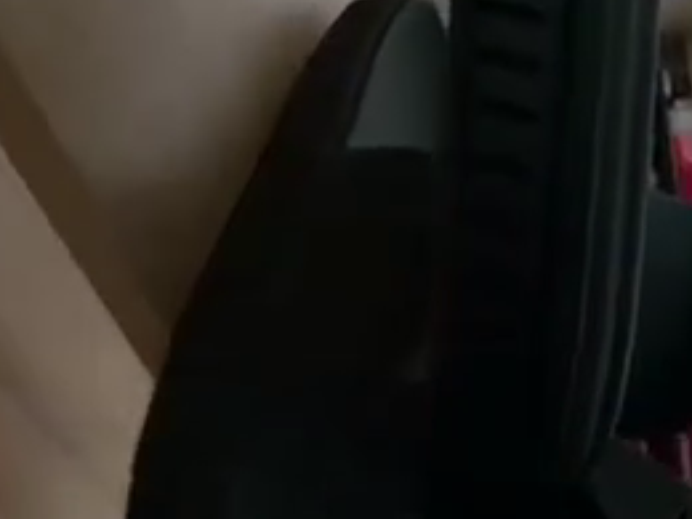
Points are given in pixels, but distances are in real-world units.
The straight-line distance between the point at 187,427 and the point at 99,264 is 3.7 centimeters.
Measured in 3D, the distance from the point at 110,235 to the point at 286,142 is 7.6 centimeters.
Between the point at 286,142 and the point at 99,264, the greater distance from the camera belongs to the point at 286,142.
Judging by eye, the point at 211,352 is 17.6 centimeters from the camera.
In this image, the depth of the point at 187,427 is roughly 16.5 centimeters.
